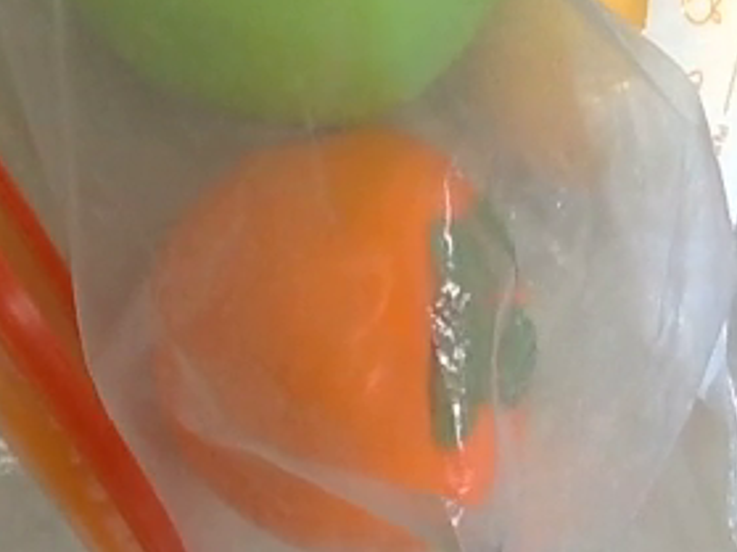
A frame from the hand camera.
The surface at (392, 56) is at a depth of 7 in.
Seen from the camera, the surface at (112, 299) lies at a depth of 8 in.
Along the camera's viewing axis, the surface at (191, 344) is 8 in out.
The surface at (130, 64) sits 8 in from the camera.
